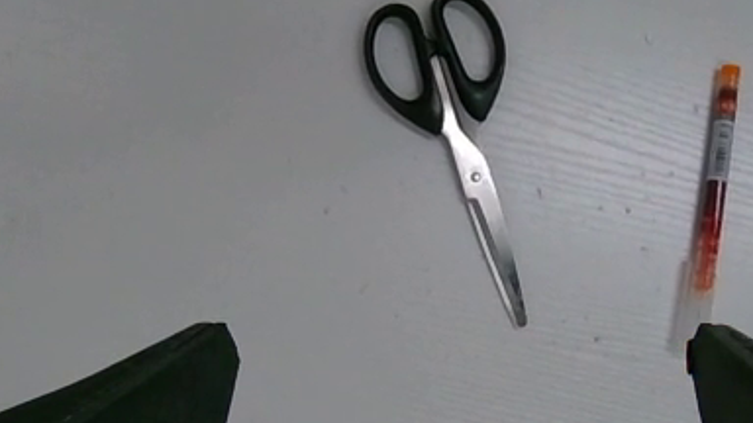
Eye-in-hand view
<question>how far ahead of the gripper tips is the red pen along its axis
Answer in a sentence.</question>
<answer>For the fingertips to be even with the red pen, the arm must advance 6.0 inches.</answer>
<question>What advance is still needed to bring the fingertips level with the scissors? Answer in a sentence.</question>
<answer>Along the tool axis, the scissors sit beyond the tool tip by 7.4 inches.</answer>
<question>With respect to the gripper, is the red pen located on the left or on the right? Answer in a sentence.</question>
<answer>To grasp the red pen, the jaws have to slide right.</answer>
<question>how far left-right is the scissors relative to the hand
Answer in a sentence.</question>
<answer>The off-center distance of the scissors from the gripper centerline is 0.8 inches left.</answer>
